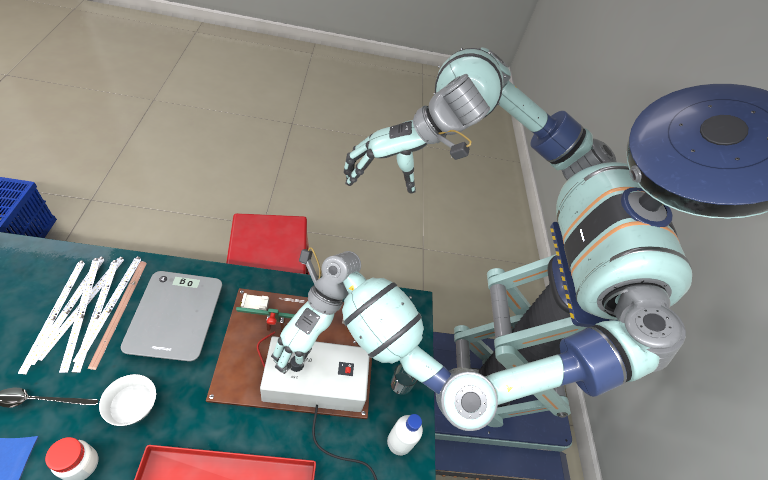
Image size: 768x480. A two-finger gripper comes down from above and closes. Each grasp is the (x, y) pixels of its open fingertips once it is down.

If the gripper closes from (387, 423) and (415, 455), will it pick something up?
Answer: No

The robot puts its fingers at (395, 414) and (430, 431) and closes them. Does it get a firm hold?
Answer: Yes

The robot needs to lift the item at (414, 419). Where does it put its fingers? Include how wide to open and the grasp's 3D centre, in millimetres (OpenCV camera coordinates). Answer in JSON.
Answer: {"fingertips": [[392, 420], [430, 430]], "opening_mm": 78, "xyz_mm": [54, 367, 903]}

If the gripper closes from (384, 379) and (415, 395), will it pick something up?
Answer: Yes

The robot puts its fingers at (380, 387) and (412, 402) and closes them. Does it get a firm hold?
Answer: No

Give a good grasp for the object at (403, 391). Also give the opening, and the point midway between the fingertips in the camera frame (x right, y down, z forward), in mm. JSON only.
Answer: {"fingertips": [[386, 383], [412, 393]], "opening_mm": 63, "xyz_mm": [36, 339, 1041]}

